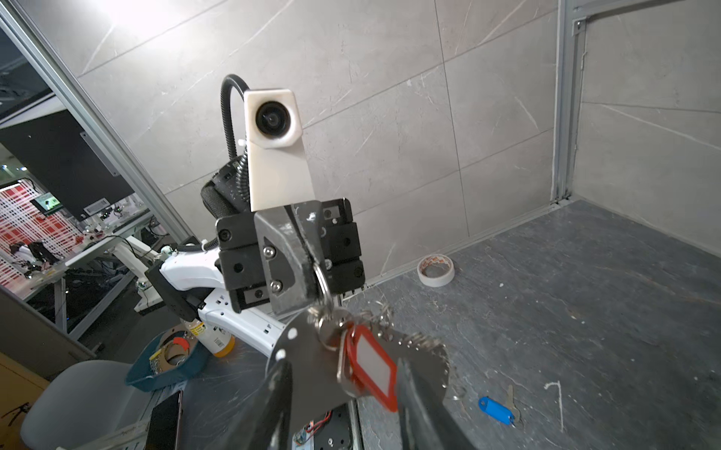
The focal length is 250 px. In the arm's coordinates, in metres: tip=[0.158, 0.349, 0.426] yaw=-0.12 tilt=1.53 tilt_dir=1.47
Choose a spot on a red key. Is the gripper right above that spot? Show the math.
Red key: pixel (371, 368)
Spot straight below the gripper: (343, 373)
Offset right in the image ~ 0.011 m
Offset up in the image ~ 0.001 m
Image right, in the arm's axes = (cos(yaw), sin(yaw)) = (cos(-0.12), sin(-0.12)) = (0.993, -0.120)
Image up, in the arm's axes = (-sin(yaw), cos(yaw)) = (0.120, 0.993)
Move = offset right * image right + offset up * image up = 0.011 * (0.993, -0.120) + 0.001 * (0.120, 0.993) = (0.011, 0.000) m
Target = tip + move = (0.158, 0.349) + (0.011, 0.000) = (0.169, 0.349) m
Length of the move = sqrt(0.011**2 + 0.000**2) = 0.011 m
Lined up (within 0.02 m)? 0.011 < 0.02, so yes
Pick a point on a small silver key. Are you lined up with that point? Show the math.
Small silver key: pixel (329, 331)
Spot straight below the gripper: (343, 373)
Offset right in the image ~ -0.002 m
Offset up in the image ~ 0.012 m
Image right, in the arm's axes = (cos(yaw), sin(yaw)) = (cos(-0.12), sin(-0.12)) = (0.993, -0.120)
Image up, in the arm's axes = (-sin(yaw), cos(yaw)) = (0.120, 0.993)
Move = offset right * image right + offset up * image up = -0.002 * (0.993, -0.120) + 0.012 * (0.120, 0.993) = (-0.001, 0.012) m
Target = tip + move = (0.158, 0.349) + (-0.001, 0.012) = (0.157, 0.361) m
Length of the move = sqrt((-0.001)**2 + 0.012**2) = 0.012 m
Lined up (within 0.02 m)? 0.012 < 0.02, so yes
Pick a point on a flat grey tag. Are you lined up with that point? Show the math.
Flat grey tag: pixel (304, 358)
Spot straight below the gripper: (343, 373)
Offset right in the image ~ -0.015 m
Offset up in the image ~ 0.006 m
Image right, in the arm's axes = (cos(yaw), sin(yaw)) = (cos(-0.12), sin(-0.12)) = (0.993, -0.120)
Image up, in the arm's axes = (-sin(yaw), cos(yaw)) = (0.120, 0.993)
Move = offset right * image right + offset up * image up = -0.015 * (0.993, -0.120) + 0.006 * (0.120, 0.993) = (-0.014, 0.008) m
Target = tip + move = (0.158, 0.349) + (-0.014, 0.008) = (0.144, 0.357) m
Length of the move = sqrt((-0.014)**2 + 0.008**2) = 0.016 m
Lined up (within 0.02 m)? 0.016 < 0.02, so yes
